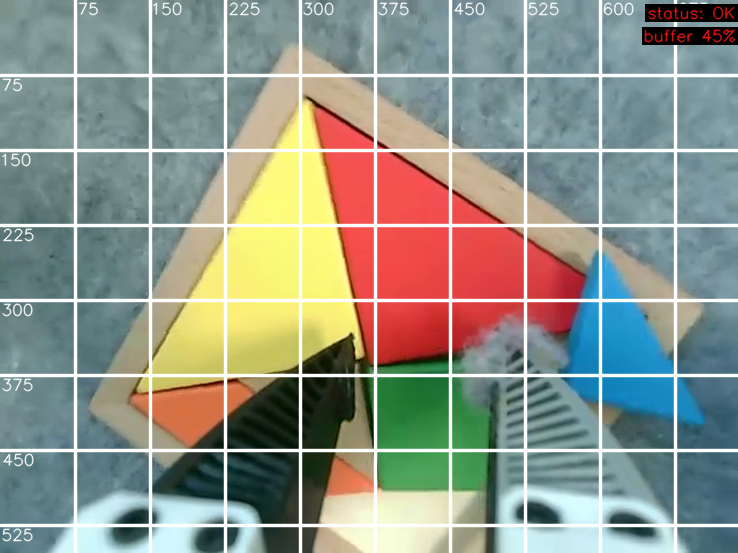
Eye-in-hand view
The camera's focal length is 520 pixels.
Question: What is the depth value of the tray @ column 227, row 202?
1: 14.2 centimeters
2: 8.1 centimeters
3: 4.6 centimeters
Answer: 1

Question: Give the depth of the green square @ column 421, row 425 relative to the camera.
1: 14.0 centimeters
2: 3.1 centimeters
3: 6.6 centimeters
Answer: 1

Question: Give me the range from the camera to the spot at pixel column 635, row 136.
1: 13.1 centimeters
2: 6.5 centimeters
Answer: 1

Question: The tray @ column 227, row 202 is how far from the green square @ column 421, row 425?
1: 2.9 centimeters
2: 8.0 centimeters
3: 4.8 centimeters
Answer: 2

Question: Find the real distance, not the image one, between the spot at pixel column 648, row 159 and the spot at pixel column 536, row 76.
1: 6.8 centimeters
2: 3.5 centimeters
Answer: 2

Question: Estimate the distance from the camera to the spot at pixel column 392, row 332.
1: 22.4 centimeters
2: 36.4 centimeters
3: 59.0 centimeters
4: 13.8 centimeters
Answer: 4

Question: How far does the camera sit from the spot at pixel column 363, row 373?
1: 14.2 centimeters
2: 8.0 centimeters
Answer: 1

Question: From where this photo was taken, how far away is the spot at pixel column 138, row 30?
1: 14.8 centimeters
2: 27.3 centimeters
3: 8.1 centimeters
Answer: 1

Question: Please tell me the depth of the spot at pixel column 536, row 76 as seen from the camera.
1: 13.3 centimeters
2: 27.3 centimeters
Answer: 1

